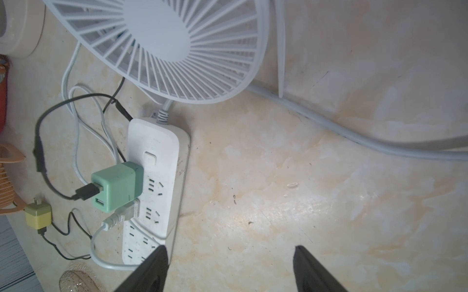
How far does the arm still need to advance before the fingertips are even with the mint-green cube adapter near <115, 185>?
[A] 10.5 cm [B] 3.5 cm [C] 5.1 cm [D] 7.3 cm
D

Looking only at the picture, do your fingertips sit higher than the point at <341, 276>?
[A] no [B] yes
B

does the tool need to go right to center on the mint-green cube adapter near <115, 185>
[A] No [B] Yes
A

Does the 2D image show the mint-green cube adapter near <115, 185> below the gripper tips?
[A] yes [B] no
B

